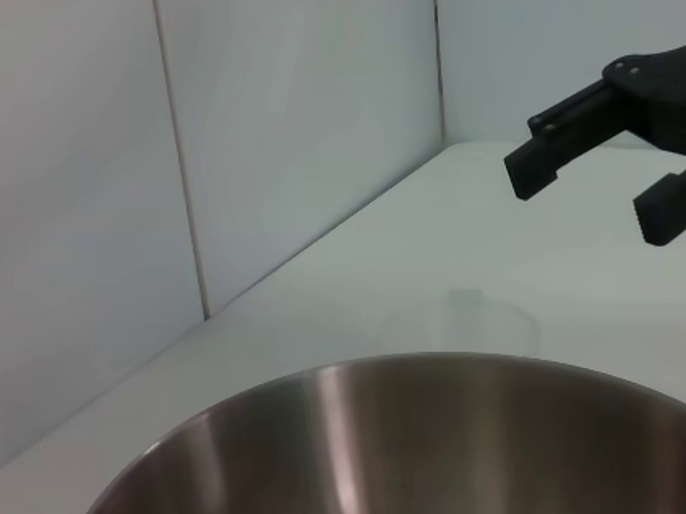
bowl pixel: column 432, row 469
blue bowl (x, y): blue bowl not visible
